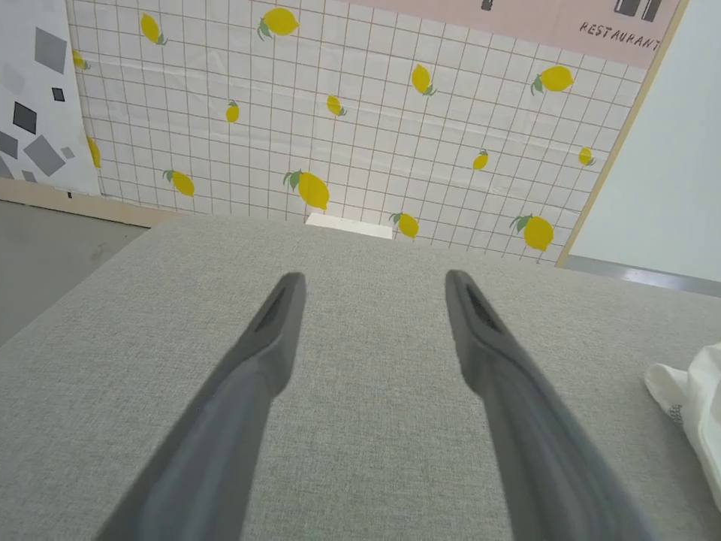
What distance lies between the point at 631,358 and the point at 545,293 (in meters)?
0.097

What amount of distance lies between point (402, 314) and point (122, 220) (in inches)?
40.81

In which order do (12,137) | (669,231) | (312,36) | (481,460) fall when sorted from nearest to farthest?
1. (481,460)
2. (312,36)
3. (12,137)
4. (669,231)

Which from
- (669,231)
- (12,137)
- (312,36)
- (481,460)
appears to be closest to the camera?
(481,460)

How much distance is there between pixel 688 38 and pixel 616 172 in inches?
14.01

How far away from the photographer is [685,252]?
117.1 cm

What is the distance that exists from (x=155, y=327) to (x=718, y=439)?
0.380 metres

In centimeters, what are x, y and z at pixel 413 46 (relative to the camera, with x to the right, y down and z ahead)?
(11.1, -47.5, 75.8)

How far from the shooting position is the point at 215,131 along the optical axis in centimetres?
88.2

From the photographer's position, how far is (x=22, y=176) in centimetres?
98.6

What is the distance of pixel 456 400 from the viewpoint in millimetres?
250

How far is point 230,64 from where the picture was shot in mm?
799

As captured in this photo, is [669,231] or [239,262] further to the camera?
[669,231]

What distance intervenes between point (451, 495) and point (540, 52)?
86.2 centimetres

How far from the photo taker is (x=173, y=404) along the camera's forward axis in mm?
224

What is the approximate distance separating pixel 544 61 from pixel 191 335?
2.818ft

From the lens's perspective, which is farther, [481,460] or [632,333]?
[632,333]

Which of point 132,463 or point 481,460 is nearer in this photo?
point 132,463

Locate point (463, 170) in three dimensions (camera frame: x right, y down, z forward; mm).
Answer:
(251, -244, 891)

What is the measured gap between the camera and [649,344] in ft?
1.094

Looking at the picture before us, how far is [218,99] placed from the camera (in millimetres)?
842

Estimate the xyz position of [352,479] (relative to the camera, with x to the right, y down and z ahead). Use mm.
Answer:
(-4, 112, 200)

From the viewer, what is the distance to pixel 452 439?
0.225 metres
